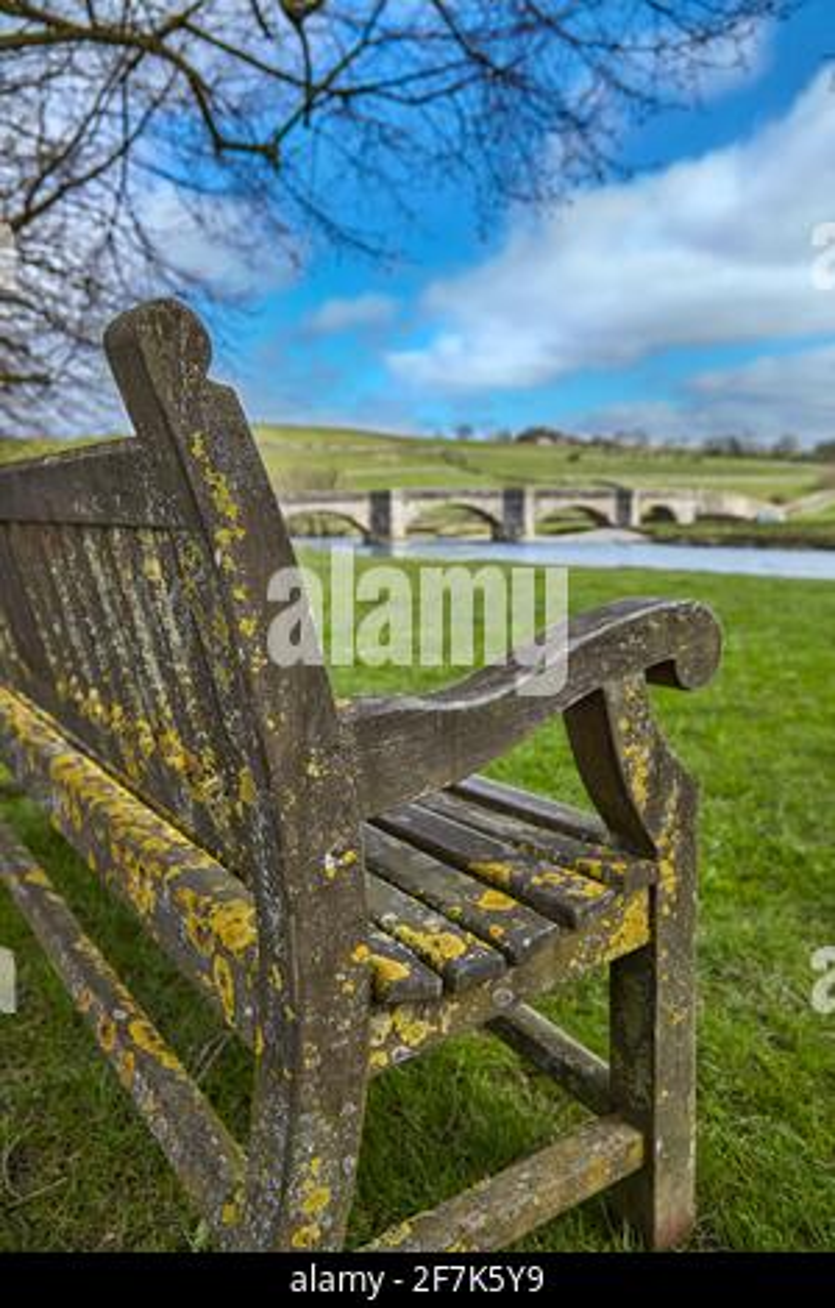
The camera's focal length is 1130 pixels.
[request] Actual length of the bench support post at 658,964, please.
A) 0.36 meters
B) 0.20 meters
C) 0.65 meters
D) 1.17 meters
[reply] C
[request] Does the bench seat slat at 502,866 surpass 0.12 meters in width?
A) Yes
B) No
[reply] B
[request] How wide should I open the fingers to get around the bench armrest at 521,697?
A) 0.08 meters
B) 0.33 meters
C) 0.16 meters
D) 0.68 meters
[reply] A
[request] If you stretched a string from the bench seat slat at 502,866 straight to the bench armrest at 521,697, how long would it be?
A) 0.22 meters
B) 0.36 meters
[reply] A
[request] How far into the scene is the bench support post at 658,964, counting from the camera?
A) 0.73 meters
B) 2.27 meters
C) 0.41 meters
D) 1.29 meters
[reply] D
